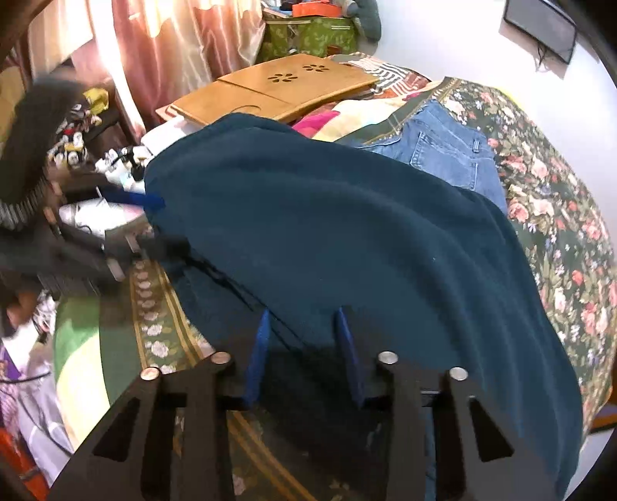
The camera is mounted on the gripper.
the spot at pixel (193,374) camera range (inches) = 2.6
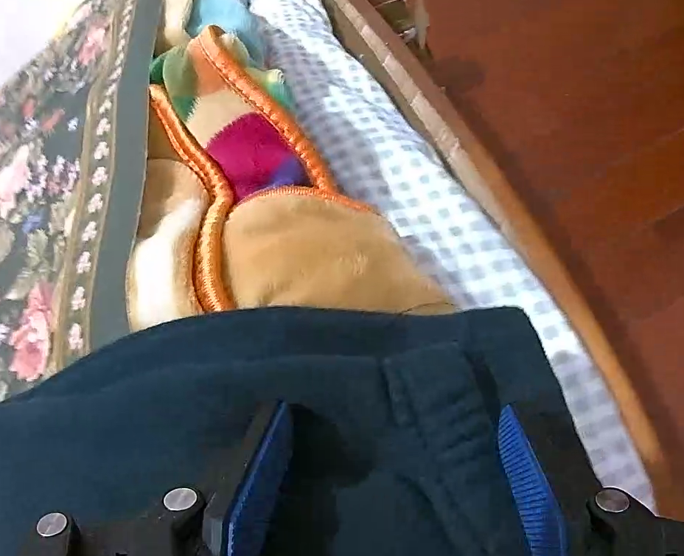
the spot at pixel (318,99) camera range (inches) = 12.8
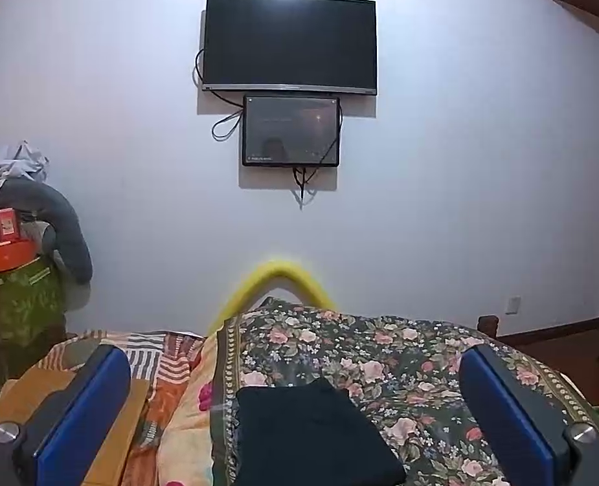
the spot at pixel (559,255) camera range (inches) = 75.7
